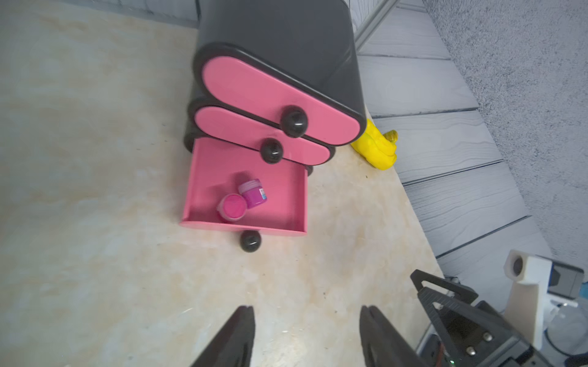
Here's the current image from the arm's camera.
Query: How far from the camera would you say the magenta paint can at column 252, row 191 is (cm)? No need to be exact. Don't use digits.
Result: Twenty-nine centimetres.
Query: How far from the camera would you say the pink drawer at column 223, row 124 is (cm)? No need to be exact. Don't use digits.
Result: Twenty-two centimetres.
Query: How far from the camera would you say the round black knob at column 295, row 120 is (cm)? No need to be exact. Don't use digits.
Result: Twenty-one centimetres.
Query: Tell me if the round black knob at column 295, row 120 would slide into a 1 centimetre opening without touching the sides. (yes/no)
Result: No.
